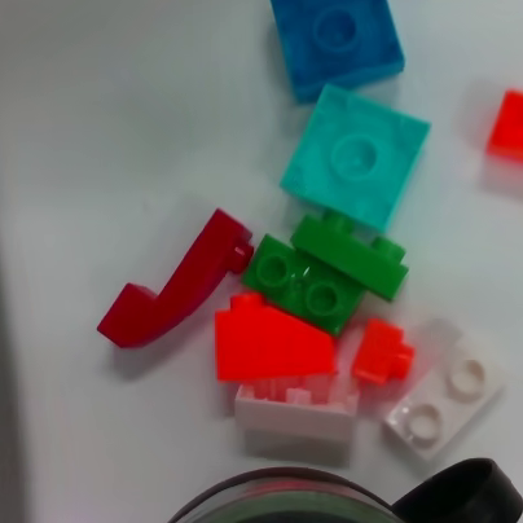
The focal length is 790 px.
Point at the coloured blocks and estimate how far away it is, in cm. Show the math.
Pixel: (338, 244)
Endpoints: (300, 222), (403, 279)
Size in pixels = √((403 - 300)² + (279 - 222)²) = 118 px
True size ≈ 3.1 cm
Depth = focal length · true size / size in pixels = 790 · 3.1 / 118 = 20.8 cm
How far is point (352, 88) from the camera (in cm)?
22.9
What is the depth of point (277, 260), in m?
0.215
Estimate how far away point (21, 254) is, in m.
0.240
